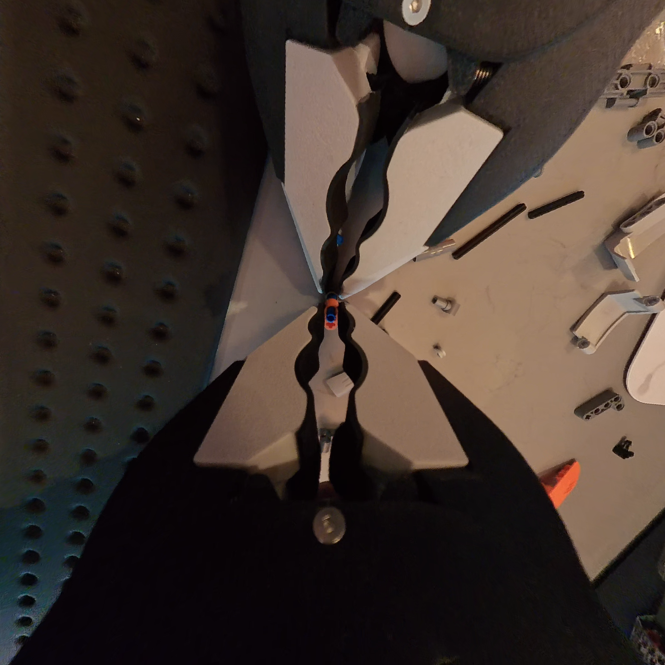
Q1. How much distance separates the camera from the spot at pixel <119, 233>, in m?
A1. Approx. 0.125 m.

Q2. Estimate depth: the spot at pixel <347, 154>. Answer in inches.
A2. Approx. 3.6 in.

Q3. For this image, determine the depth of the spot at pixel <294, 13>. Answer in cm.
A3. Approx. 7.0 cm.

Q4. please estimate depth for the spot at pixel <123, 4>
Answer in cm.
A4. Approx. 10.1 cm.

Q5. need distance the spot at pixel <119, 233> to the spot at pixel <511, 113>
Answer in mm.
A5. Approx. 150 mm.

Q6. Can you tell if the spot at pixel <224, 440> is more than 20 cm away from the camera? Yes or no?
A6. No.

